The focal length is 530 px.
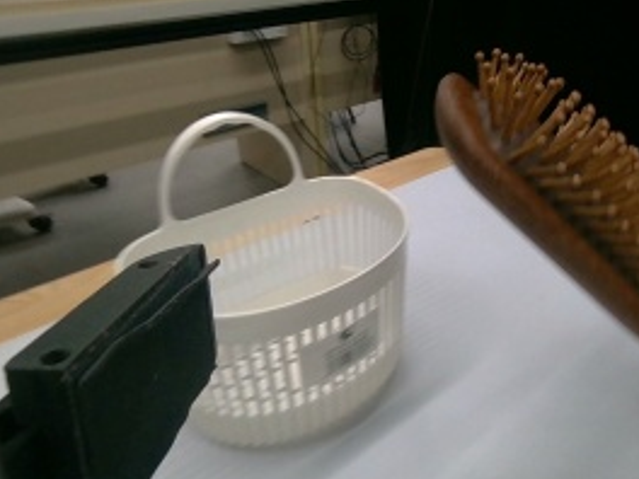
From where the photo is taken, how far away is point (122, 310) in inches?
2.90

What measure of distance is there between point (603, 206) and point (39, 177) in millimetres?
1436

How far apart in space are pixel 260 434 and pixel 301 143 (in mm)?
1520

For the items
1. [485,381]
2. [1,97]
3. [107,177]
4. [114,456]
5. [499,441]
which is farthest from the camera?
[107,177]

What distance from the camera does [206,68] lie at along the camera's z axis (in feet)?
4.80

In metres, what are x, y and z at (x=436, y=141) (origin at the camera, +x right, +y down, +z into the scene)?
(0.356, -0.295, 1.546)

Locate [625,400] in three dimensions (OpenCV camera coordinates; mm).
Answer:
(183, 97, 293)

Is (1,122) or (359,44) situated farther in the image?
(359,44)

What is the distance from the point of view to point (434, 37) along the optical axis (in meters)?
1.39

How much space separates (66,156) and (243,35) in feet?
1.79

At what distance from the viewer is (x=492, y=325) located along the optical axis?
1.191 ft

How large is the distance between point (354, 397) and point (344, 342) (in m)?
0.05

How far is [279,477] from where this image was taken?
280 millimetres

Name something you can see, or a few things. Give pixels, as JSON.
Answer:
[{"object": "desk", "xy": [59, 18]}]

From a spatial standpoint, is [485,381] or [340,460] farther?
[485,381]

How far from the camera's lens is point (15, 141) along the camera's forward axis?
4.275 feet

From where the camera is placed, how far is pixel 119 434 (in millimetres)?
70

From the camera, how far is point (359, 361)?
0.942ft
